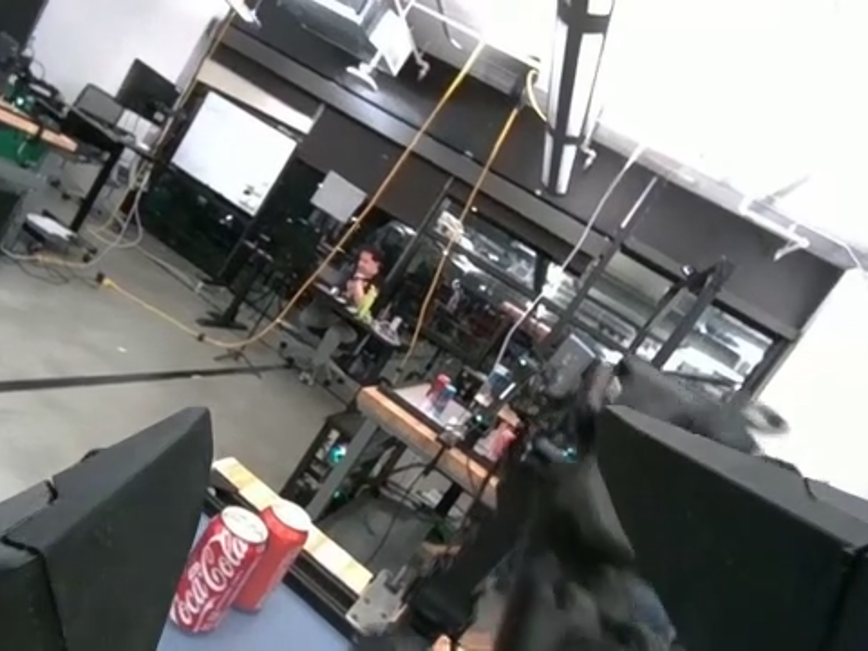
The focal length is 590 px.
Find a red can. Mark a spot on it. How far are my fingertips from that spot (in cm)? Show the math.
Where the fingertips would meet: pixel (405, 433), depth ≈ 11.0 cm
Red can: pixel (286, 518), depth ≈ 70.1 cm
Ahead = object depth − fingertip depth = 70.1 − 11.0 = 59.1 cm
Right of the fingertips ≈ -8.7 cm
Down from the fingertips ≈ 20.5 cm
Straight-line distance = √(ahead² + right² + down²) = √(59.1² + (-8.7)² + 20.5²) = 63.2 cm
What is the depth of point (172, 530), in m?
0.09
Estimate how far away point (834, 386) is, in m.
3.87
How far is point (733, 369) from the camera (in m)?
4.26
